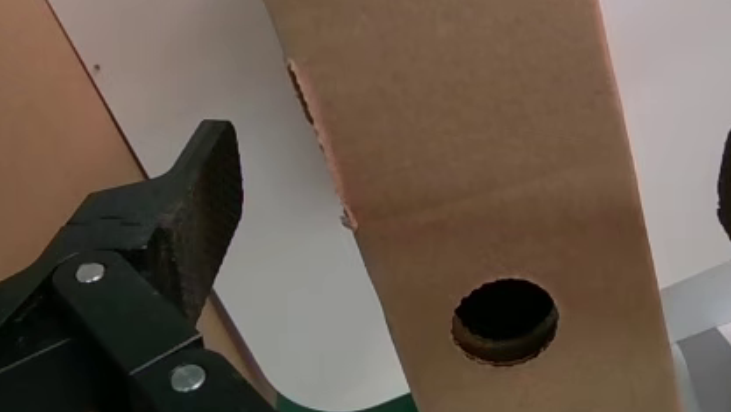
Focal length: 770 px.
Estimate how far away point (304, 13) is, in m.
0.120
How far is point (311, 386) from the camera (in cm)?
47.9
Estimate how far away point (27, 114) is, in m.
0.298
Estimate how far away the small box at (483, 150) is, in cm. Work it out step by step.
True size ≈ 5.1 cm
Edges: (339, 194), (621, 109)
Size in the image = √((621 − 339)² + (194 − 109)²) = 295 px
Depth = focal length × true size ÷ size in the image = 770 × 5.1 ÷ 295 = 13.3 cm
